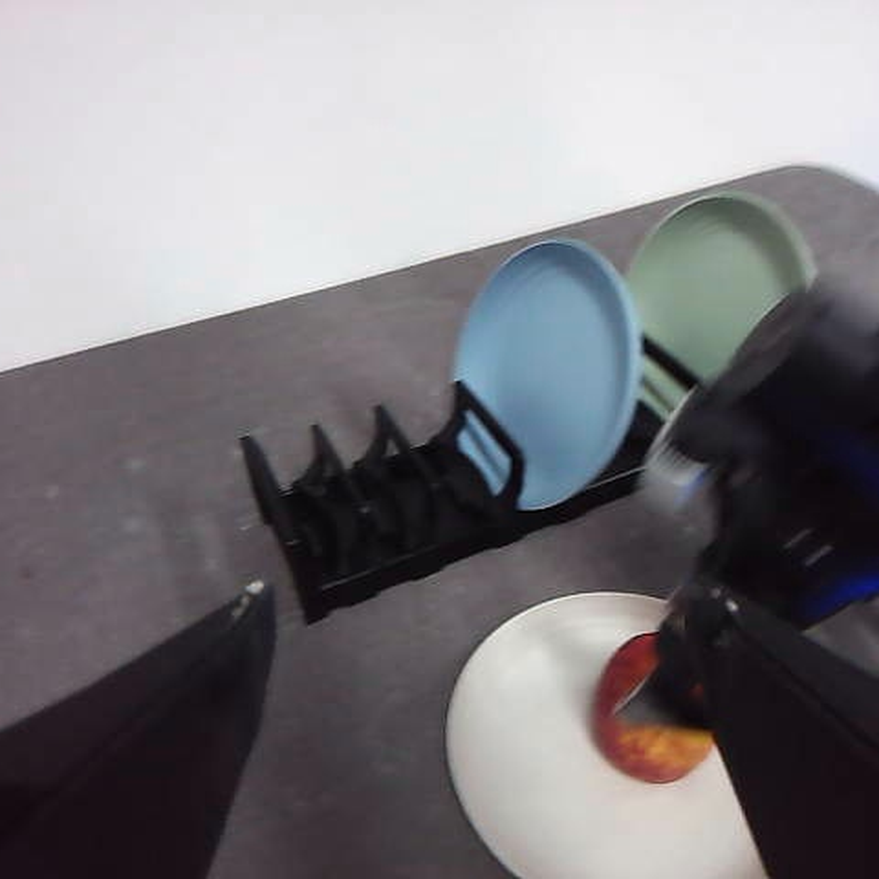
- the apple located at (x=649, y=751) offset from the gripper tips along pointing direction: 25 cm
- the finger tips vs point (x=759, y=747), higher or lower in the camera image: higher
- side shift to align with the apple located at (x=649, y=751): right by 9 cm
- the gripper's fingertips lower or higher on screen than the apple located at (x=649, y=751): higher
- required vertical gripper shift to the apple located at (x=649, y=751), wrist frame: down by 24 cm
